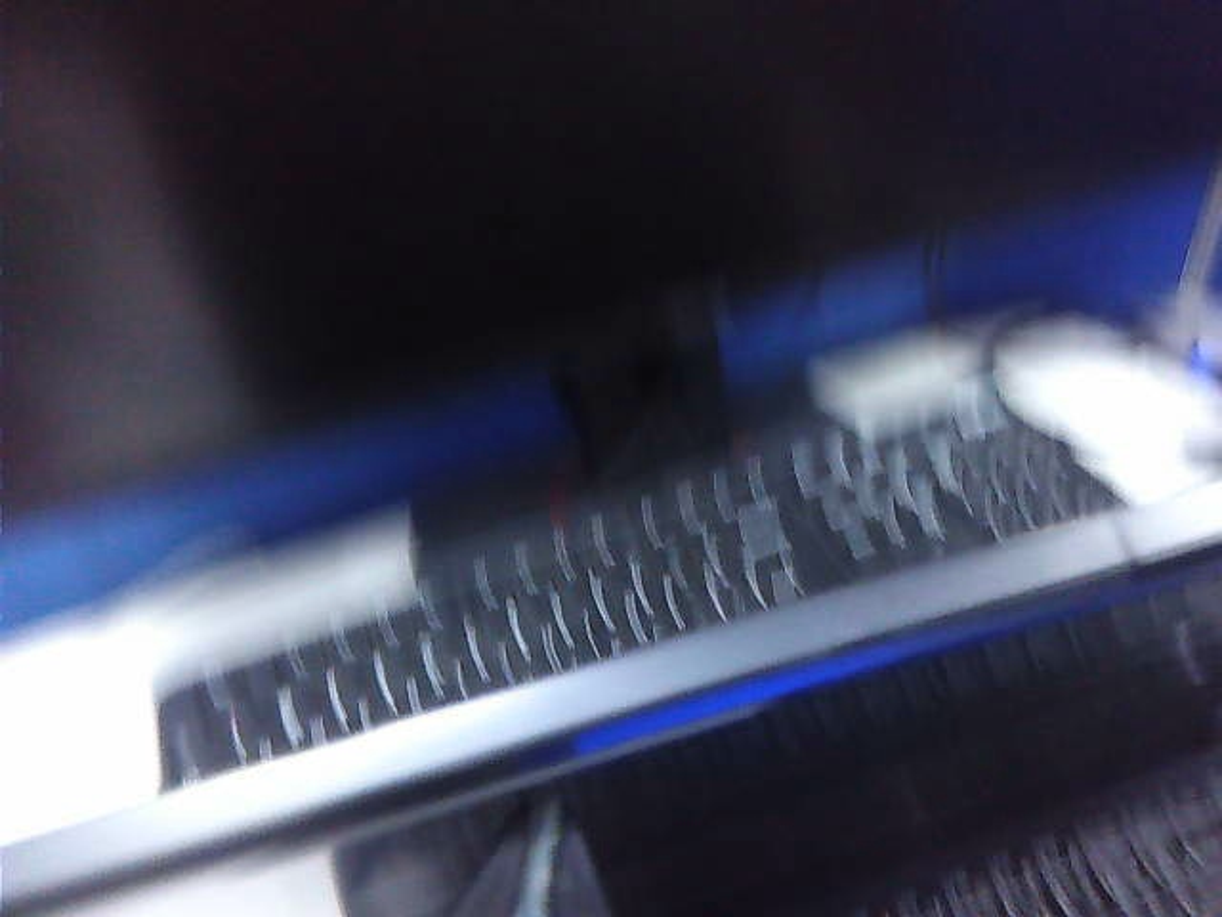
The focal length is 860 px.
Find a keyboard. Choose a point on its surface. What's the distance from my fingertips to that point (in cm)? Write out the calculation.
Where the fingertips would meet: pixel (542, 808), depth ≈ 9.5 cm
Keyboard: pixel (816, 505), depth ≈ 41.7 cm
Forward = object depth − fingertip depth = 41.7 − 9.5 = 32.2 cm
Right of the fingertips ≈ 10.0 cm
Down from the fingertips ≈ -1.7 cm
Total distance = √(forward² + right² + down²) = √(32.2² + 10.0² + (-1.7)²) = 33.8 cm
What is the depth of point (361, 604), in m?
0.44
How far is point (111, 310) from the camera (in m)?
0.27
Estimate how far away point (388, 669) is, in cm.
36.2
